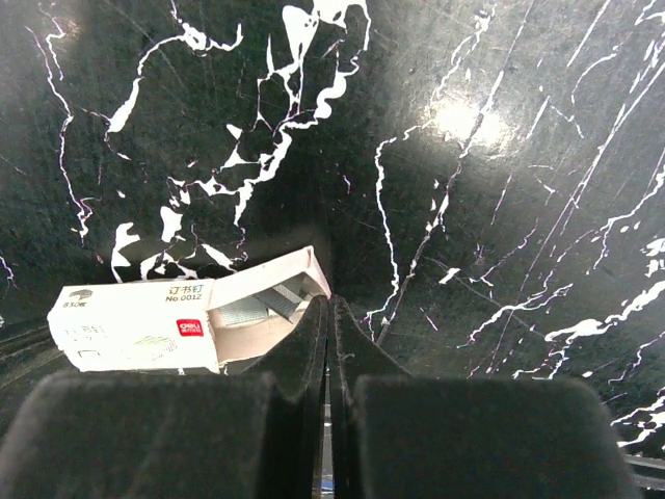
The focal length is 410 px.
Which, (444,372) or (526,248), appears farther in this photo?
(444,372)

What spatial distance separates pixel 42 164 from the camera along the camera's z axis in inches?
5.05

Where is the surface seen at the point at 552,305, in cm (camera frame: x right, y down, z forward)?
(8.3, 2.0, 15.3)

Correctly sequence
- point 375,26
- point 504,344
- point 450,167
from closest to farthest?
1. point 375,26
2. point 450,167
3. point 504,344

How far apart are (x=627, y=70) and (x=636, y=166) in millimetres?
30

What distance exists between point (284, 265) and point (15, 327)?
0.097 m

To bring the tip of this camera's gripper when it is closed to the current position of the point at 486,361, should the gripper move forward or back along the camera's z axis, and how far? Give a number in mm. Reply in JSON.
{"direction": "forward", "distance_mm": 24}

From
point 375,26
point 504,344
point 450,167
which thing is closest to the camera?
point 375,26

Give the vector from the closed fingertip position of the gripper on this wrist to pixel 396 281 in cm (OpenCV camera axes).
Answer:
(2.5, -1.0, 0.0)

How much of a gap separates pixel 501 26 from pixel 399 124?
3.4 centimetres

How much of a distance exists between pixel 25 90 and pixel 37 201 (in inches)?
1.48

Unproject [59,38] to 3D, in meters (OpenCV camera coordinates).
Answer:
(-0.072, -0.057, 0.106)

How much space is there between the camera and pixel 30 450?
30 mm

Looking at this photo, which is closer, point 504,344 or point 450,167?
point 450,167

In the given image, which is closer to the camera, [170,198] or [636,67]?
[636,67]

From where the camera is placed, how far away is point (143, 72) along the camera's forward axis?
0.110 m

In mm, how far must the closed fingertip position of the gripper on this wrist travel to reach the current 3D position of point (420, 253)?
38

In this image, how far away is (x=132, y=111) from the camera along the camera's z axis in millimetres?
117

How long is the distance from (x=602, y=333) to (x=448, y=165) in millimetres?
100

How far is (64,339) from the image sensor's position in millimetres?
141

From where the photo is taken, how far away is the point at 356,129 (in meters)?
0.117

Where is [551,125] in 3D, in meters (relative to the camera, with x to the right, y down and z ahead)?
(0.062, -0.036, 0.114)

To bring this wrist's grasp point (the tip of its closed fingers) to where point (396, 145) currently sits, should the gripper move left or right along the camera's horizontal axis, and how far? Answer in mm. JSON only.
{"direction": "right", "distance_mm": 20}

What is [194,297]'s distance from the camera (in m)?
0.140

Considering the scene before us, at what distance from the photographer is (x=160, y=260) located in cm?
14.9

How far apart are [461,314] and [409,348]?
27mm

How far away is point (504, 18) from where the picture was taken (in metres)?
0.099
